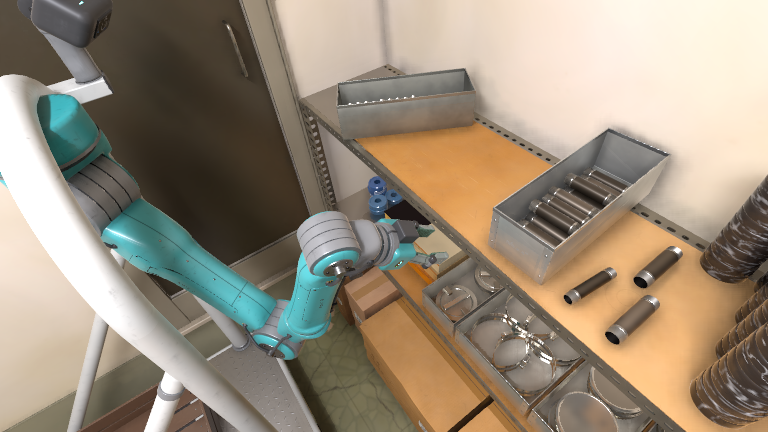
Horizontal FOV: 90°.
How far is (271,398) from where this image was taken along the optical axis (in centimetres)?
140.7

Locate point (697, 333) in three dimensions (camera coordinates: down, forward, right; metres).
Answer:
(0.176, 0.576, 0.470)

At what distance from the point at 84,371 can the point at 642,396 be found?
1466 mm

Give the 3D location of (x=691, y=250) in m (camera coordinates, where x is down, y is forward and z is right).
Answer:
(0.061, 0.677, 0.543)

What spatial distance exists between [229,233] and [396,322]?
0.717 metres

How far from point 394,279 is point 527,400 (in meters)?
0.508

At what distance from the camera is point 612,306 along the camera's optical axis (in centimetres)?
61.7

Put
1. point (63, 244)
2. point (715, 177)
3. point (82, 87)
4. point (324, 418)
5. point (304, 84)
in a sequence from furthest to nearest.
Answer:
point (324, 418)
point (304, 84)
point (82, 87)
point (715, 177)
point (63, 244)

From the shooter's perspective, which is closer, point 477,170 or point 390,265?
point 390,265

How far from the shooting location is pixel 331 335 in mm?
1819

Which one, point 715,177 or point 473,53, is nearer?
point 715,177

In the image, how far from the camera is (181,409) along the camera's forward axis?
1.408 metres

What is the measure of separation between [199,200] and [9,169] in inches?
31.58

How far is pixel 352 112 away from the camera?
94.8 centimetres

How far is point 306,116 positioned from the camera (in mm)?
1234

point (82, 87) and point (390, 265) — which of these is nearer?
point (390, 265)

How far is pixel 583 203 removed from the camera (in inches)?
27.78

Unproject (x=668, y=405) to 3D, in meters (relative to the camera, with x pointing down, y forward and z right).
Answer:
(0.253, 0.513, 0.380)

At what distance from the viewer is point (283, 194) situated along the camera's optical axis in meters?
1.446

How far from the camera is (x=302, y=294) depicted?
602 millimetres

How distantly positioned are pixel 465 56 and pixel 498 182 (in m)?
0.408

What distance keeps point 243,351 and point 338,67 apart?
1151 mm

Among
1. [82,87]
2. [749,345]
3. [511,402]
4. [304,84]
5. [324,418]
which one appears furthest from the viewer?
[324,418]
